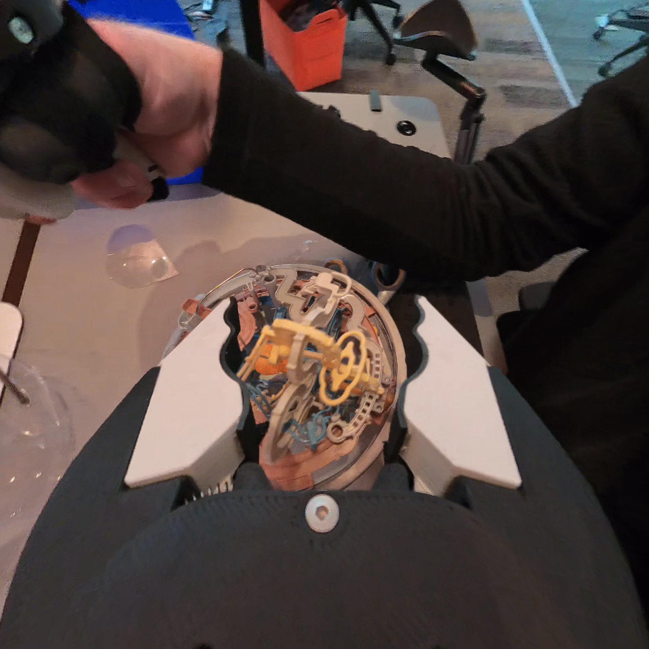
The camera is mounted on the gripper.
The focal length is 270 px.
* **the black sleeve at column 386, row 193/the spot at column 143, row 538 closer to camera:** The spot at column 143, row 538
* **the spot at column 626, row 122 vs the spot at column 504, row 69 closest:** The spot at column 626, row 122
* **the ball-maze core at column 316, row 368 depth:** 161 mm
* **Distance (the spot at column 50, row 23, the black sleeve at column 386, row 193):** 207 mm
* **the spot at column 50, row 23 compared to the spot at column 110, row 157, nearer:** The spot at column 50, row 23
